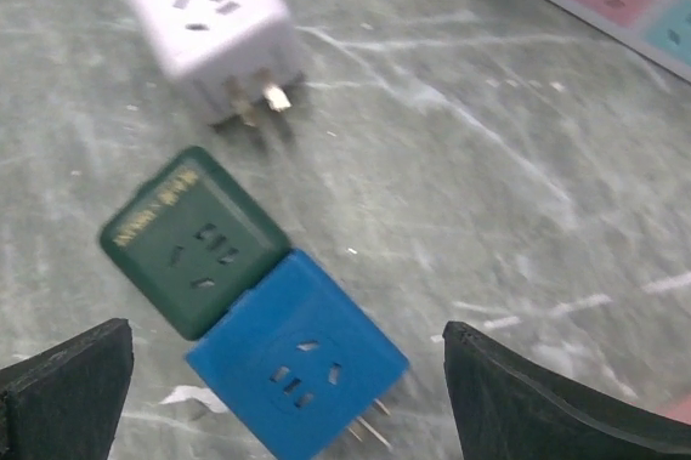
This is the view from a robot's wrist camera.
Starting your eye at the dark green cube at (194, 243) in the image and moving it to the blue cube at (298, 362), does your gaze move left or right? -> right
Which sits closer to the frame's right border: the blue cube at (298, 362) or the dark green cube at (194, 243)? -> the blue cube
